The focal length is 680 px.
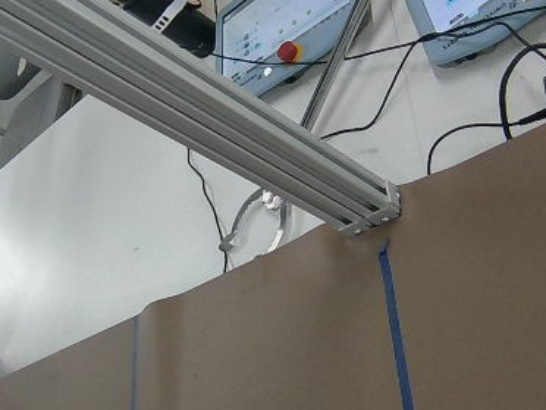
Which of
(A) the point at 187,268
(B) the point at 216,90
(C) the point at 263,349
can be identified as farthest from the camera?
(A) the point at 187,268

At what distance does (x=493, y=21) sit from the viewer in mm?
776

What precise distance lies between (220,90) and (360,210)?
207 millimetres

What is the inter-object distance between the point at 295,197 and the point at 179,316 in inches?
11.89

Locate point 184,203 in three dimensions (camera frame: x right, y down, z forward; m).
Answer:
(-0.149, -0.003, 1.128)

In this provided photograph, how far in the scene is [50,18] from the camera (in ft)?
1.428

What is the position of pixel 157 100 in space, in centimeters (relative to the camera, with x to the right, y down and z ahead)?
(-8.6, -7.8, 50.4)

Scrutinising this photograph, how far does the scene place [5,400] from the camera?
1099 mm

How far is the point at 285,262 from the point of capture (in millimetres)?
761

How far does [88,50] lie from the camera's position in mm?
454

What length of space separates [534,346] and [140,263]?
0.748 metres

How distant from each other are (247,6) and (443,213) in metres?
0.643

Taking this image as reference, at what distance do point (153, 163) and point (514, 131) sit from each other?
690 millimetres

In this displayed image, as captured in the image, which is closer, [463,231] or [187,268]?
[463,231]

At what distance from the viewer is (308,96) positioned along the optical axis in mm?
1000

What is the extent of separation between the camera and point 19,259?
1498 mm

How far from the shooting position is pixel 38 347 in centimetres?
129.9

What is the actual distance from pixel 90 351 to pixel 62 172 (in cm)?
64.1

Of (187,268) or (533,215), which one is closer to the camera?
(533,215)

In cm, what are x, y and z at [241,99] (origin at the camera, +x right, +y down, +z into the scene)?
(-2.5, -8.3, 53.5)

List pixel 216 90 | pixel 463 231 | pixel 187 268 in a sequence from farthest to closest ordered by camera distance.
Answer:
pixel 187 268
pixel 463 231
pixel 216 90

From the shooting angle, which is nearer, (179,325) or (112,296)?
(179,325)

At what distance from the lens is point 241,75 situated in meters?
1.092
